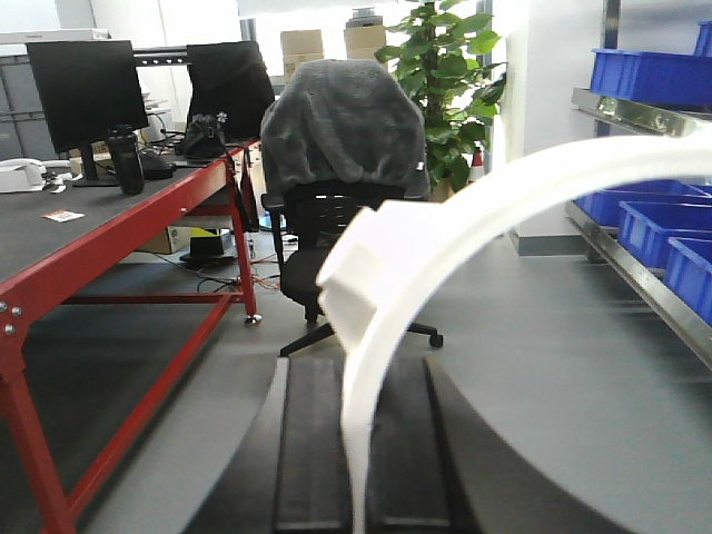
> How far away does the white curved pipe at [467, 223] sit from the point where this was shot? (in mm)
81 mm from the camera.
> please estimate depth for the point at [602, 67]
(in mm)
I'd estimate 2096 mm.
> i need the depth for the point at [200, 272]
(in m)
It's roughly 2.964 m from the lens.
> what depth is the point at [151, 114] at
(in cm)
Approximately 244.0 cm.
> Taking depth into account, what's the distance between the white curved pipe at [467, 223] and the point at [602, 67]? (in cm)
About 231.3 cm.
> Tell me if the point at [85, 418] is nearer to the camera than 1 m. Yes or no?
No
